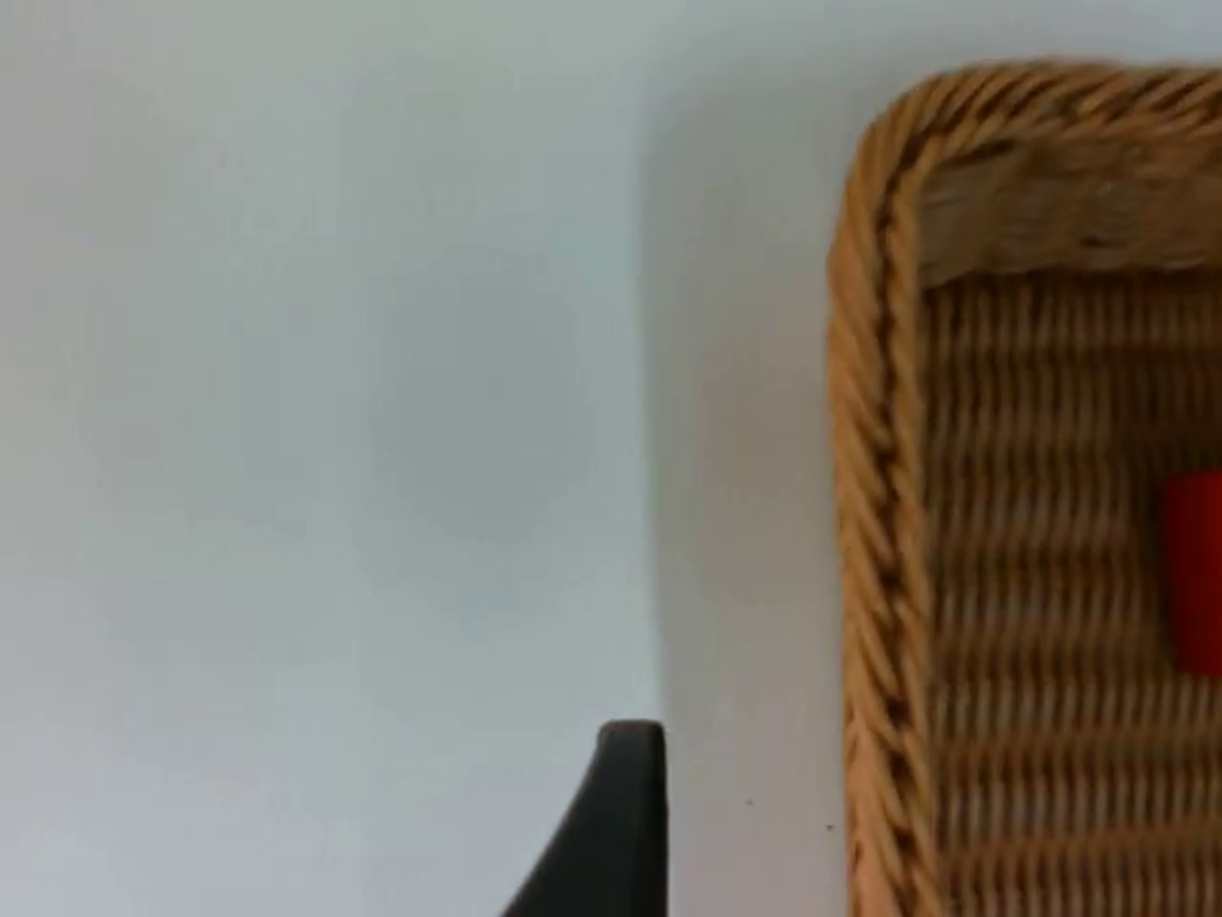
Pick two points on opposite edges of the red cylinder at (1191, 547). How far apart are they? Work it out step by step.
Real size ≈ 4.8 cm
Edges: (1191, 474), (1191, 673)
Size in pixels = 673 − 474 = 199 px
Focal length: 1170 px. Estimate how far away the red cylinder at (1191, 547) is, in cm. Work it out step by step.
Distance from the camera = focal length × real size / size in pixels = 1170 × 4.8 / 199 = 28.2 cm
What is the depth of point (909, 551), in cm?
22.3
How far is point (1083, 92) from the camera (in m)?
0.236
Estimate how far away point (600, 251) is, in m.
0.283
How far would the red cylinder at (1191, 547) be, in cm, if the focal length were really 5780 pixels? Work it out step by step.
Distance from the camera = focal length × real size / size in pixels = 5780 × 4.8 / 199 = 139.4 cm
